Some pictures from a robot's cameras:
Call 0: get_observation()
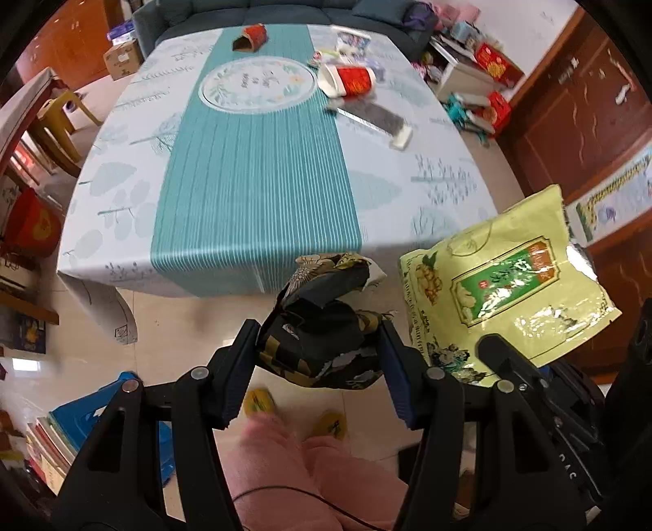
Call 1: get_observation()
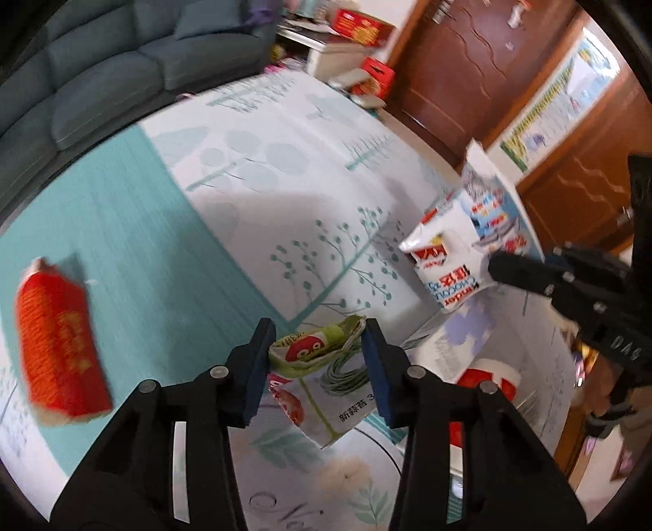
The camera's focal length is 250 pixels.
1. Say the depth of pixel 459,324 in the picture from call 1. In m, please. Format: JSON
{"result_m": 0.138}
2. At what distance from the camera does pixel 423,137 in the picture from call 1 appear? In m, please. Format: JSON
{"result_m": 1.634}
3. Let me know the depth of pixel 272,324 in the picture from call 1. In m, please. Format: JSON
{"result_m": 0.116}
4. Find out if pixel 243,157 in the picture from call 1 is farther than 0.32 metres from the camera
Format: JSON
{"result": false}
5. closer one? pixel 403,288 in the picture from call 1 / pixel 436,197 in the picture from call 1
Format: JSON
{"result": "pixel 403,288 in the picture from call 1"}
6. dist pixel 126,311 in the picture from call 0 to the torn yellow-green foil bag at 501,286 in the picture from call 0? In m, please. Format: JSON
{"result_m": 0.567}
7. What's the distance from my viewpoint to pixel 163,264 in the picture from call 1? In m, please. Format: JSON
{"result_m": 0.147}
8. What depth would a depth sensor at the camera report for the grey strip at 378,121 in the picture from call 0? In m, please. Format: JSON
{"result_m": 0.313}
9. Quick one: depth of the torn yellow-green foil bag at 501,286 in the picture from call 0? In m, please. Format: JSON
{"result_m": 0.148}
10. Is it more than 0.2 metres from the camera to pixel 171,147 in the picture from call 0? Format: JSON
{"result": true}
